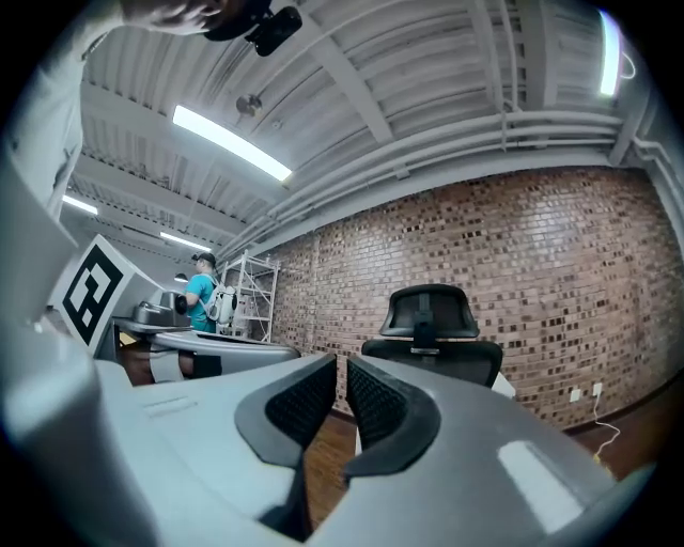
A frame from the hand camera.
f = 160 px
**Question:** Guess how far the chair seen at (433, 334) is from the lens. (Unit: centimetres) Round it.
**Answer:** Depth: 44 cm.

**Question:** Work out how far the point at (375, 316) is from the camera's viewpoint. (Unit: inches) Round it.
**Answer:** That's 58 in.

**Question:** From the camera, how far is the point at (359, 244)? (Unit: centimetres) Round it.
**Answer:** Looks like 177 cm.

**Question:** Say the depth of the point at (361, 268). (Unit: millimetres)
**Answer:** Around 1682 mm.

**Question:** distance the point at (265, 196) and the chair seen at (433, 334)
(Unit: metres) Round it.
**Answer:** Around 2.47 m.

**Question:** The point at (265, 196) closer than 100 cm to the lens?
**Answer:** no

